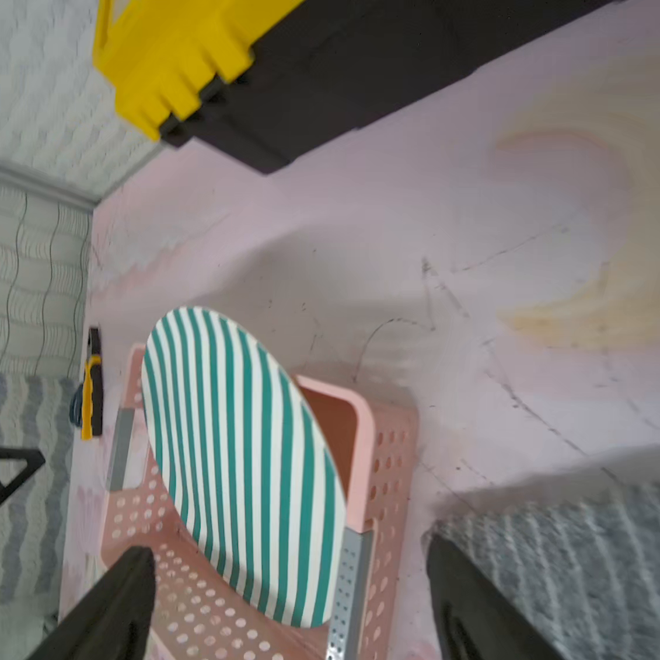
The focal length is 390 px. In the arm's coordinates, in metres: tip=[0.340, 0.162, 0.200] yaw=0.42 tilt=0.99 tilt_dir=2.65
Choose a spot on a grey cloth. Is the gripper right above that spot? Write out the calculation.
Grey cloth: pixel (607, 567)
Spot straight below the gripper: (506, 502)
Offset right in the image ≈ 0.046 m
Offset up in the image ≈ -0.019 m
Image right, in the arm's axes = (cos(yaw), sin(yaw)) = (cos(0.42), sin(0.42)) = (0.913, 0.408)
Image up, in the arm's axes = (-sin(yaw), cos(yaw)) = (-0.408, 0.913)
Move = offset right × image right + offset up × image up = 0.046 × (0.913, 0.408) + (-0.019) × (-0.408, 0.913) = (0.050, 0.001) m
Target = tip + move = (0.340, 0.162) + (0.050, 0.001) = (0.390, 0.163) m
Distance to move = √(0.050² + 0.001²) = 0.050 m
Lined up (within 0.02 m)? 0.050 ≥ 0.02, so no
